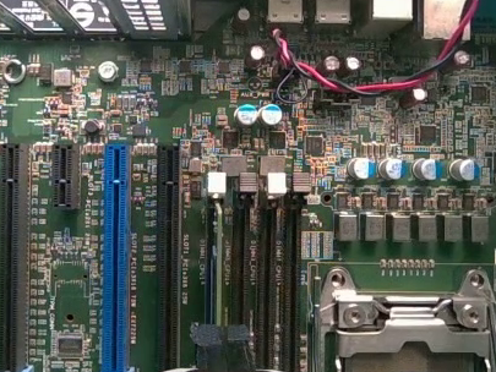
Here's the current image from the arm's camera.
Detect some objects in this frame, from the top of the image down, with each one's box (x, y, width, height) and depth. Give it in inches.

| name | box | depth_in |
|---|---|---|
| black RAM slot | [51, 143, 30, 67] | 7.4 |
| black PCIe slot | [157, 146, 25, 225] | 7.5 |
| silver cylindrical capacitor | [448, 158, 28, 24] | 7.4 |
| silver cylindrical capacitor | [413, 158, 25, 23] | 7.4 |
| silver cylindrical capacitor | [377, 158, 26, 23] | 7.4 |

